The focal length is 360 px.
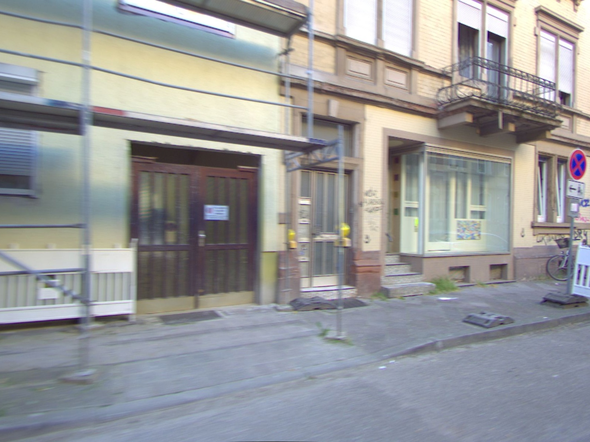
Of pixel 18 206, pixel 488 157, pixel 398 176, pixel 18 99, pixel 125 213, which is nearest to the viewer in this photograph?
pixel 18 99

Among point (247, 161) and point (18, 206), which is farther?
point (247, 161)

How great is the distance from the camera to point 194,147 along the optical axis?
19.3 feet

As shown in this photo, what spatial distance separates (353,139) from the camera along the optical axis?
7.42 m

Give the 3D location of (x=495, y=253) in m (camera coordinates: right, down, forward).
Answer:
(5.23, 0.82, 9.81)

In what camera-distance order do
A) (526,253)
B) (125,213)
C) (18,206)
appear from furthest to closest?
1. (526,253)
2. (125,213)
3. (18,206)

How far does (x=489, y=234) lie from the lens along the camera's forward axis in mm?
10534

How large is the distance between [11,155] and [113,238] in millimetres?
1614

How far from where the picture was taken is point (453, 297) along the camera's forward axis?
762 cm

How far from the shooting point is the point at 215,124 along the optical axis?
14.7 ft

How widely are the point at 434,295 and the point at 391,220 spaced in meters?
2.17

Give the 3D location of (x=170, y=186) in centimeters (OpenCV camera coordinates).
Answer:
(-201, -54, 579)

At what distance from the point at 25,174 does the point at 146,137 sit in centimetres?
164

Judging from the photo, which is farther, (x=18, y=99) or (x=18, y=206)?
(x=18, y=206)

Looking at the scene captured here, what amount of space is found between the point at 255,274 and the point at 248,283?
8.0 inches

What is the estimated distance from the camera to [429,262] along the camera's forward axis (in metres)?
8.60

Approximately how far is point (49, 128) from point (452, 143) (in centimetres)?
825

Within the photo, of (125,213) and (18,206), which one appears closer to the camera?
(18,206)

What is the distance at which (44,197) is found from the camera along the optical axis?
4.74 m

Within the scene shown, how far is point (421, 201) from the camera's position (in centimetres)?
843

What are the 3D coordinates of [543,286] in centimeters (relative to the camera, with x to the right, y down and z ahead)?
(602, 154, 918)

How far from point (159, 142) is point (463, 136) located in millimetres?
7268

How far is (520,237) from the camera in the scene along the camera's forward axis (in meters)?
10.4
